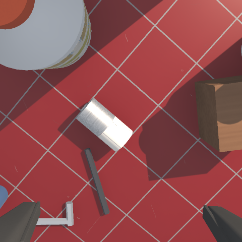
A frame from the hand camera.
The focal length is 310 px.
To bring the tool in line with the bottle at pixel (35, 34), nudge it left.
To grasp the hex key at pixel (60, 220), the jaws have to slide left.
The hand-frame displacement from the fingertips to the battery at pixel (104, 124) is seven millimetres left, six millimetres up and one hundred forty-four millimetres forward.
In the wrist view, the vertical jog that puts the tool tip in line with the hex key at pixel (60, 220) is one hundred two millimetres down.
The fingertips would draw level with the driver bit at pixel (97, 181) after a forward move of one hundred sixty-one millimetres.
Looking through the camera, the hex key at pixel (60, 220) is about three hundred twenty-one millimetres away.
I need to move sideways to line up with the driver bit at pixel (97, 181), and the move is fourteen millimetres left.
